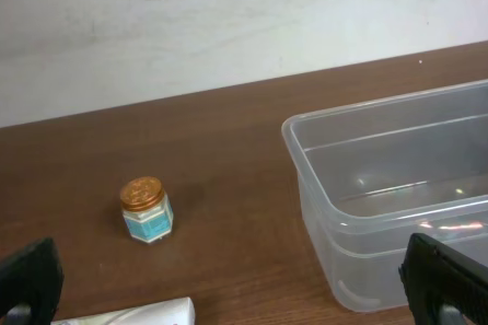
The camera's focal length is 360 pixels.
Should a planner that only sees the right half of the picture be able to grasp the jar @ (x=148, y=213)?
no
In an upside-down mirrored copy of this picture, flipped only top to bottom, which half holds the jar: left or right?
left
